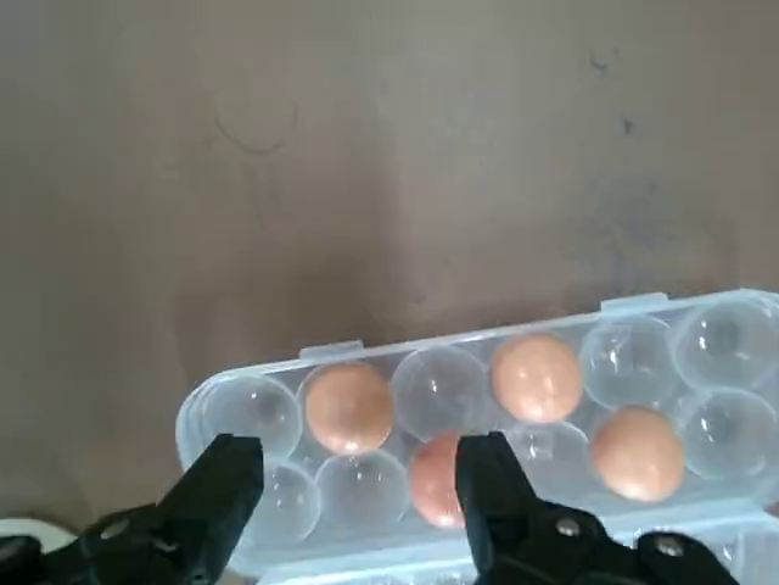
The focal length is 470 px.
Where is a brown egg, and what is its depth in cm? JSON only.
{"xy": [637, 451], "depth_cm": 22.1}
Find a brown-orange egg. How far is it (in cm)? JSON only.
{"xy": [349, 413], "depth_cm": 21.4}
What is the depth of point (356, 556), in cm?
24.9
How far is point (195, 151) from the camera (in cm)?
23.8
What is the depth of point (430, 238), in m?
0.247
